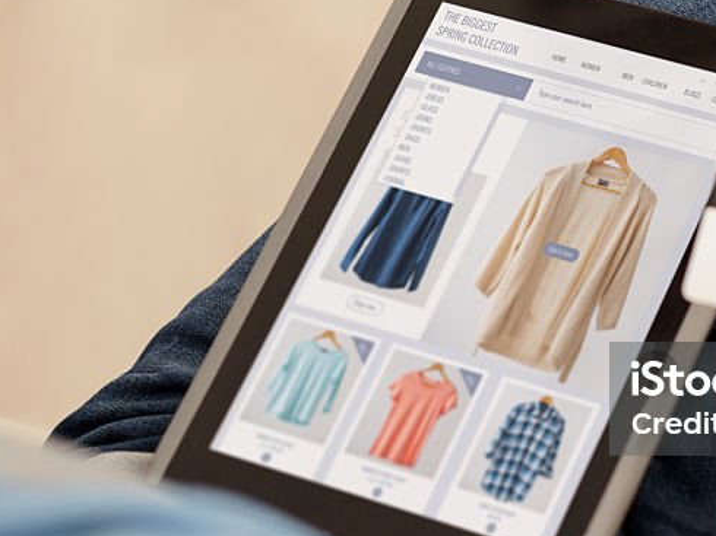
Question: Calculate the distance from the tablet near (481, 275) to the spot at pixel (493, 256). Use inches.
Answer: 0.4 inches

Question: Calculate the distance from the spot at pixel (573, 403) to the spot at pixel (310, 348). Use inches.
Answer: 4.4 inches

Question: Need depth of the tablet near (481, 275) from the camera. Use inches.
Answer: 33.8 inches

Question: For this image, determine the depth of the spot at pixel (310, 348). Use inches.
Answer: 33.6 inches

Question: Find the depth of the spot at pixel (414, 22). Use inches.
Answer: 35.5 inches

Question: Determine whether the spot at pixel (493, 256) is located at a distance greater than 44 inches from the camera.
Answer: No

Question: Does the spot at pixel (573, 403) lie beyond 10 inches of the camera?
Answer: Yes

